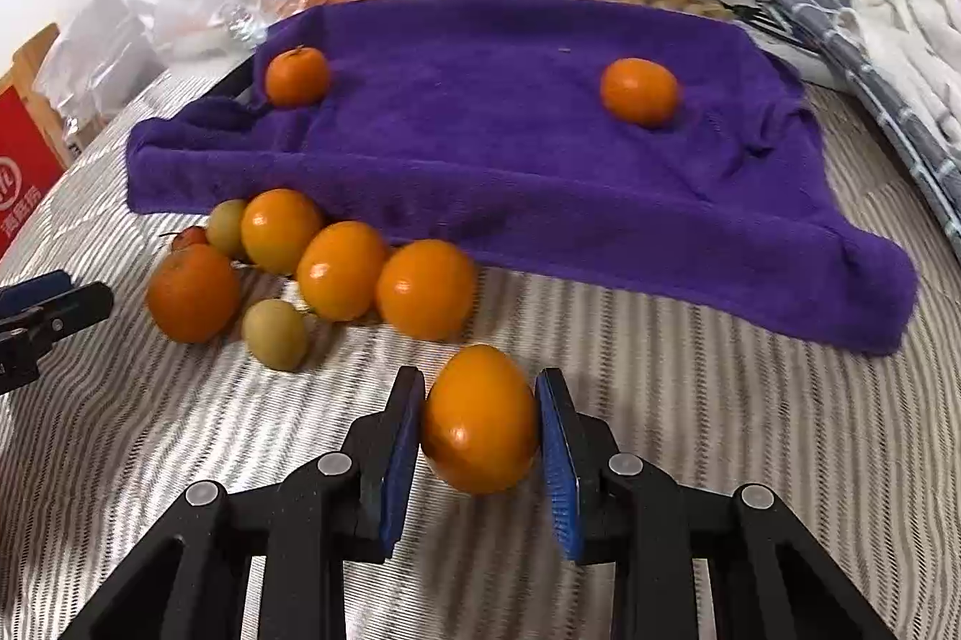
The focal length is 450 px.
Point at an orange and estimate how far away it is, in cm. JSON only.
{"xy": [341, 266], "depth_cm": 13.9}
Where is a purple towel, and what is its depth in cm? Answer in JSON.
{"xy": [461, 123], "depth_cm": 22.0}
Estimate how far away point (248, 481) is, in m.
0.117
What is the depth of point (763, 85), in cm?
18.4
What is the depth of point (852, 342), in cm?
12.3
